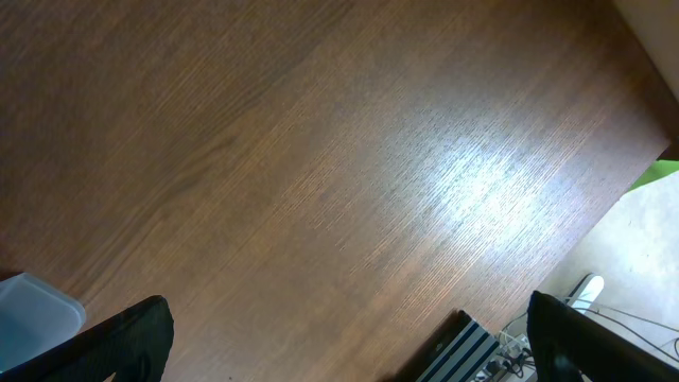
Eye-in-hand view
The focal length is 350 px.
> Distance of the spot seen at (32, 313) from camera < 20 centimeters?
no
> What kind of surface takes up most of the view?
A brown wood-grain surface
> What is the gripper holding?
Nothing
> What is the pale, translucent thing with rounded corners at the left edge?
It looks like a plastic container, only partly in view.
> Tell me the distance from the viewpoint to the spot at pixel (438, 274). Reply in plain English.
The spot at pixel (438, 274) sits about 39.5 centimeters away.
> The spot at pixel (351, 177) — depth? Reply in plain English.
Roughly 35.5 centimeters.
